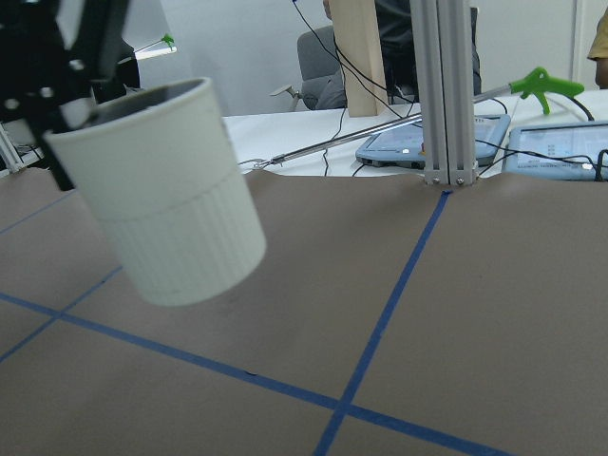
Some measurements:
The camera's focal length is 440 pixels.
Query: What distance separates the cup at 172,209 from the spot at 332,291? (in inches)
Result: 11.1 in
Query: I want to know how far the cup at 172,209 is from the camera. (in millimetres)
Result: 223 mm
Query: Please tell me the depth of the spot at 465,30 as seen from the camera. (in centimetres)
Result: 50.2 cm
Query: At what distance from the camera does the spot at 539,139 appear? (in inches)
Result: 33.6 in
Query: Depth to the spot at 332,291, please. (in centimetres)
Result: 47.6 cm
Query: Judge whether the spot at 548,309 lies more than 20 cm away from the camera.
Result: Yes
